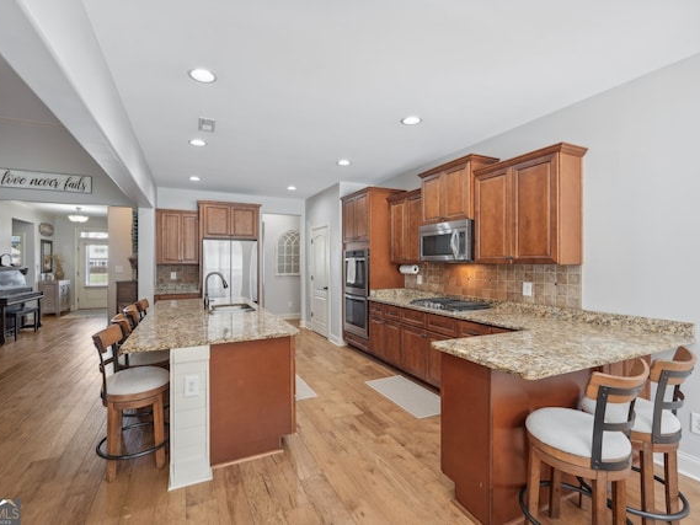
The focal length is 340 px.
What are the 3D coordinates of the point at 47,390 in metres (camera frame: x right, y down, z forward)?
(-3.23, 1.36, 3.45)

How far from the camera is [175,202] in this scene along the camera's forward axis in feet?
18.5

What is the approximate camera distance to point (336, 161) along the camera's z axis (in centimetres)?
435

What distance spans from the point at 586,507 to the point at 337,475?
1.42 metres

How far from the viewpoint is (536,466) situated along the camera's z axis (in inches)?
63.4

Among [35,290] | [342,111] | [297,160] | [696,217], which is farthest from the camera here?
[35,290]

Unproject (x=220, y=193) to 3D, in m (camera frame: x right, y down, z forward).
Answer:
(-2.38, -1.26, 6.06)

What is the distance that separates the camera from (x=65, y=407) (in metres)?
3.05

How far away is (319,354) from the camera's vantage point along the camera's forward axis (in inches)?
193

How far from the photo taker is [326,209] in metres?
5.91

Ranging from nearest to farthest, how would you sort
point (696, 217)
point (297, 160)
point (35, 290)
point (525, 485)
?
point (525, 485), point (696, 217), point (297, 160), point (35, 290)

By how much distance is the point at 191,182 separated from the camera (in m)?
5.29

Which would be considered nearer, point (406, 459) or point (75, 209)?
point (406, 459)

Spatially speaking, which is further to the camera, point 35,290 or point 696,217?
point 35,290

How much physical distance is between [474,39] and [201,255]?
4.81 meters

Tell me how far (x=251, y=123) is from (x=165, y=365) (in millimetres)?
2241

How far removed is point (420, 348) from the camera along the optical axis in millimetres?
3725

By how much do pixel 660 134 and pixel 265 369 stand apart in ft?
10.3

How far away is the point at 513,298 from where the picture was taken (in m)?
3.38

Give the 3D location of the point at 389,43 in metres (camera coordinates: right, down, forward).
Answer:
(0.23, -1.30, 2.01)

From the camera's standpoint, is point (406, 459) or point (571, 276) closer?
point (406, 459)

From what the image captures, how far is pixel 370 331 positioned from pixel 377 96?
9.87 ft

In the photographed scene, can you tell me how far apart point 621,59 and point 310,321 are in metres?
5.68
